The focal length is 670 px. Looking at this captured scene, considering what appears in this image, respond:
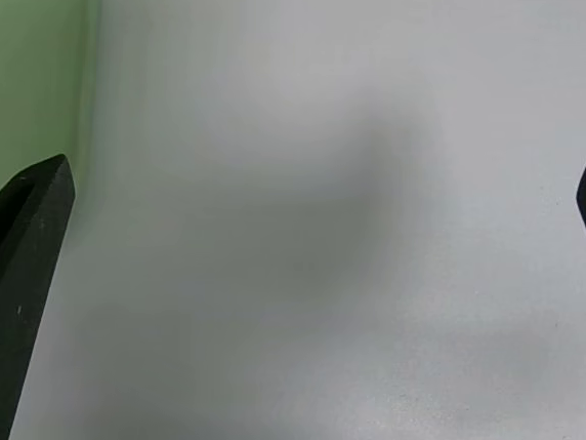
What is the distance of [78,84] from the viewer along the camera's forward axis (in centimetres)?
22.3

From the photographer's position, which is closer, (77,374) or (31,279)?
(31,279)

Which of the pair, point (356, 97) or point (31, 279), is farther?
point (356, 97)

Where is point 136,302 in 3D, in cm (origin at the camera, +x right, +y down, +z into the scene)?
(-5.1, 2.7, 21.7)

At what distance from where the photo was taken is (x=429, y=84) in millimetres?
229

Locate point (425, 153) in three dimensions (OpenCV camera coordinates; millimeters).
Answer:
(44, -22, 226)

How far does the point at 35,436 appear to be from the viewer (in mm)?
212

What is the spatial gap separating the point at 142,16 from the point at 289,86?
56mm

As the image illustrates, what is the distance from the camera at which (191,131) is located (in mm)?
224

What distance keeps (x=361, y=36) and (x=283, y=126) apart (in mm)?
42

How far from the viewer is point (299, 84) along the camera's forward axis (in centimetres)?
22.7

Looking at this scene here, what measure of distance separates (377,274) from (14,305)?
14.2 cm

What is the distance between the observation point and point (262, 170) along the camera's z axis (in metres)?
0.223

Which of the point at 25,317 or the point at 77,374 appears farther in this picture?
the point at 77,374

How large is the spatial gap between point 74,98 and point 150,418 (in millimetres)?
109

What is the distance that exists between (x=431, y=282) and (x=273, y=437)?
7.2cm

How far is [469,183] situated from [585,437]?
3.51 inches

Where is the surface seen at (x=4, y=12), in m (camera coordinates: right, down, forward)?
(-0.100, -0.071, 0.225)

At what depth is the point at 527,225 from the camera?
0.735 ft

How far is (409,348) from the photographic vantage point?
0.219m

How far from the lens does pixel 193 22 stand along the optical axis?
0.228 m
